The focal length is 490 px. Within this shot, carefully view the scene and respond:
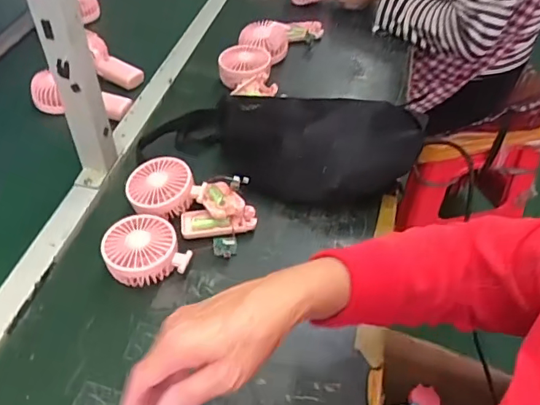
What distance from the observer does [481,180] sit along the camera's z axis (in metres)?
1.235

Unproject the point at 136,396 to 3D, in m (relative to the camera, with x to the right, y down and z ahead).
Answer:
(-0.093, 0.136, 0.323)

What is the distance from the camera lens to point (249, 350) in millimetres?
315

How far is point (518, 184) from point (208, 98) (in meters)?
0.835

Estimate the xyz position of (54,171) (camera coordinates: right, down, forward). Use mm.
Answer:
(-361, -53, 787)

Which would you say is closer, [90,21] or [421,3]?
[421,3]

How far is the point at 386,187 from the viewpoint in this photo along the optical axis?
63.3 cm

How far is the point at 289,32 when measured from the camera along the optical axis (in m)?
0.926

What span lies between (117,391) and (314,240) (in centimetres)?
29.7

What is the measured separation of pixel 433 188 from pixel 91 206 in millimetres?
839

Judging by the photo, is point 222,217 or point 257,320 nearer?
point 257,320

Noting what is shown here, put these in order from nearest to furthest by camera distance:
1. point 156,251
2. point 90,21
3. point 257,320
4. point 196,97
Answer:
point 257,320 → point 156,251 → point 196,97 → point 90,21

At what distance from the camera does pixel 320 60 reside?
0.924 metres

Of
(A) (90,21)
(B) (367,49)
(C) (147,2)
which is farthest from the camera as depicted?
(C) (147,2)

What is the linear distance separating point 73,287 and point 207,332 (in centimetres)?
30.9

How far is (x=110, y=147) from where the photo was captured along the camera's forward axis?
0.692m

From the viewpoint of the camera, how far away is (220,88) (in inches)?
33.18

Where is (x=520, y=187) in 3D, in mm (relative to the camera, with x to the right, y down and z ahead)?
(597, -31, 1285)

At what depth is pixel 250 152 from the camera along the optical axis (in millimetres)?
649

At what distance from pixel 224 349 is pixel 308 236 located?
325 millimetres

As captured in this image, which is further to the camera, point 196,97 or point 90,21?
point 90,21

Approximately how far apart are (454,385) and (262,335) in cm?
78.6
